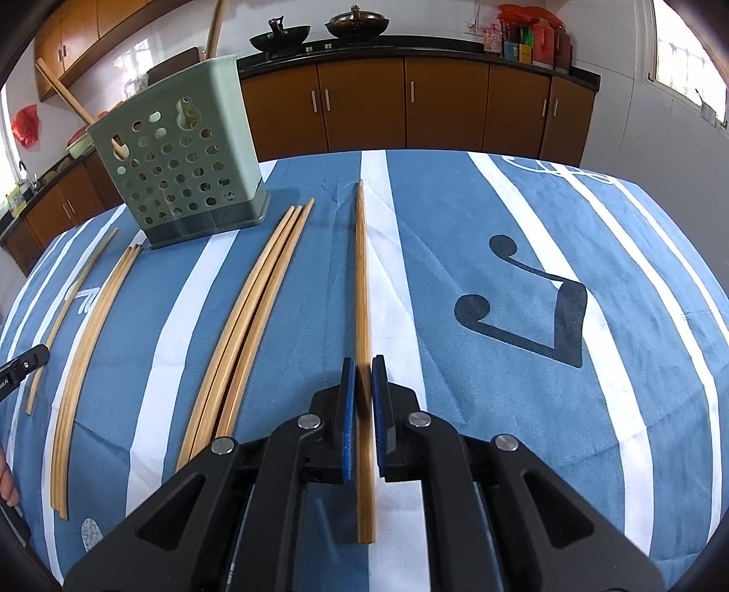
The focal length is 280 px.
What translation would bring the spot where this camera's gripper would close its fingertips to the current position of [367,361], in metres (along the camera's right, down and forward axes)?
(0.000, -0.005, 0.004)

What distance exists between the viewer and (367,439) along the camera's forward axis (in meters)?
0.11

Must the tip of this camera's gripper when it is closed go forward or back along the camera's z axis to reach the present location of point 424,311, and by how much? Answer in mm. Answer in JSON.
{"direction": "forward", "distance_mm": 25}

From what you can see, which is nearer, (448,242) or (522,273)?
(522,273)

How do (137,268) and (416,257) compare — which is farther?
(137,268)

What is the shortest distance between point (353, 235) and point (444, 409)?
135 millimetres

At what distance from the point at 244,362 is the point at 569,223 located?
28.7 centimetres

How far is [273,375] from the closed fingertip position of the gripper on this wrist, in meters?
0.05

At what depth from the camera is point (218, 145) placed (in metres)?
0.16

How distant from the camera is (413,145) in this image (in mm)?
1245

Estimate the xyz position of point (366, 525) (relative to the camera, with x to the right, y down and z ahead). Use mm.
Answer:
(1, 92, 85)

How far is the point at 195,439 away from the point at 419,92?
1402 millimetres

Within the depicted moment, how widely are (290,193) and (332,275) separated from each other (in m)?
0.12

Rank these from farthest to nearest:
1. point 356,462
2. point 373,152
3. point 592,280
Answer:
point 373,152 > point 592,280 > point 356,462

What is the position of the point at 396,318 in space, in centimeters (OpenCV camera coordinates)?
(1.7, 1.2, 15.2)

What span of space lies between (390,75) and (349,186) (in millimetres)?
1130

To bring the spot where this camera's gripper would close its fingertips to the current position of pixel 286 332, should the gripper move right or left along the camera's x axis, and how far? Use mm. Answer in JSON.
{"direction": "left", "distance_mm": 44}

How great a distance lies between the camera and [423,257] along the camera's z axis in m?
0.18

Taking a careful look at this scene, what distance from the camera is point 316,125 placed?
3.701 ft

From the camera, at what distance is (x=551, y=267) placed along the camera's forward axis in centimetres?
17.2

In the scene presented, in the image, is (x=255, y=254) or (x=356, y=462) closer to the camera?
(x=356, y=462)

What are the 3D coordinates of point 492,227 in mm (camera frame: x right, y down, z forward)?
(102, -54, 203)

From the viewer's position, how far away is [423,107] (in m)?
1.08

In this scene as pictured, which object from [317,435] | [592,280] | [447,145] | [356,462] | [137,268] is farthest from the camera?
[447,145]

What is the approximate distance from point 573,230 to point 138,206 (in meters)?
0.40

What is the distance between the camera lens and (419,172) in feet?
0.88

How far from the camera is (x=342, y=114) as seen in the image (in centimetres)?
110.1
